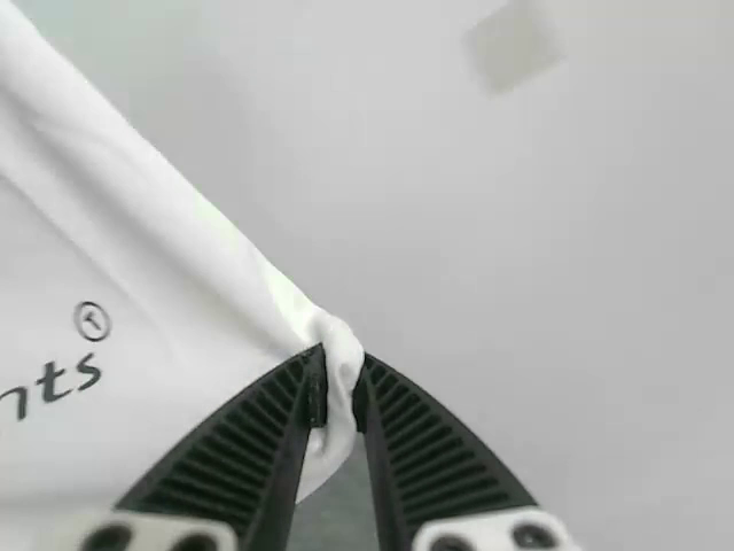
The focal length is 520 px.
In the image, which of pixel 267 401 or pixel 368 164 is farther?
pixel 368 164

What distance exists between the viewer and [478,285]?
1.665 feet

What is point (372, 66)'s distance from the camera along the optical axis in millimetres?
451

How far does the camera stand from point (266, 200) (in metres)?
0.54

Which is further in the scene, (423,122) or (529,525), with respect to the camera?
(423,122)

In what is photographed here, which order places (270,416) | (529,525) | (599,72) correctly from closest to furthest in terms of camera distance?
(529,525) → (270,416) → (599,72)

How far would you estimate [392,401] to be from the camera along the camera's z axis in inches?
4.46

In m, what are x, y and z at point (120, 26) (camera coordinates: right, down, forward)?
(-0.244, -0.236, 0.491)

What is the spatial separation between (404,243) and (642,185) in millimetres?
215

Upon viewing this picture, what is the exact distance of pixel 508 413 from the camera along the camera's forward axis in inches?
21.73

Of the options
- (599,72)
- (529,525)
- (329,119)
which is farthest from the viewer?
(329,119)

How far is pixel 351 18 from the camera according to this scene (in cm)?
43.8

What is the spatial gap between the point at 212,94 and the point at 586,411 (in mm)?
481

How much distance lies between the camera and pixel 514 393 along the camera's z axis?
0.54 metres

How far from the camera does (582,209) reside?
17.91 inches

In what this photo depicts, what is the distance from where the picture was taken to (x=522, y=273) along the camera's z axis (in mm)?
491

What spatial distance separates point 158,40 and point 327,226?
233 mm

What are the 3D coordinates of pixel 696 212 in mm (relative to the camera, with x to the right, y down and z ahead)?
(263, -52, 428)

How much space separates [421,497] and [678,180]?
430 millimetres

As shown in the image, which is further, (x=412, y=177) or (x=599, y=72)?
(x=412, y=177)

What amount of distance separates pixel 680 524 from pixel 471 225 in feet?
1.23

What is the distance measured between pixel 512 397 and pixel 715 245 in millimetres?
236

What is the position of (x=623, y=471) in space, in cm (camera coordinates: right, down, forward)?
(25.0, 19.9, 53.0)
